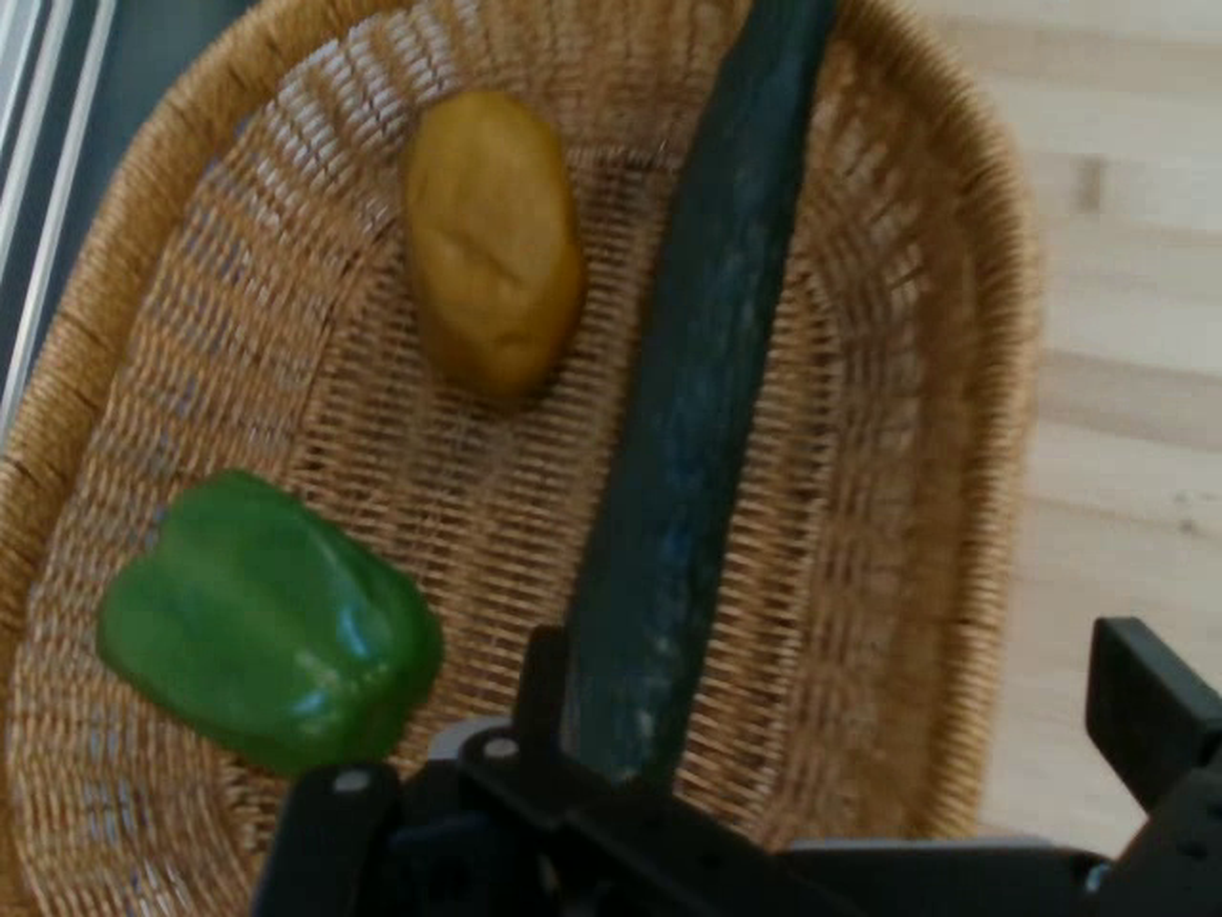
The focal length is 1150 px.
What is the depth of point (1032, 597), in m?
0.337
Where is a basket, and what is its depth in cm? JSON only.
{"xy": [235, 329], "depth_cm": 37.5}
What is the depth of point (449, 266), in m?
0.329
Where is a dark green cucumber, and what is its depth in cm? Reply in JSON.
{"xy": [642, 606], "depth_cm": 29.5}
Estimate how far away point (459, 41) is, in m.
0.381
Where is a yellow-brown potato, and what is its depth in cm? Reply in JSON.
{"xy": [493, 249], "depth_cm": 32.7}
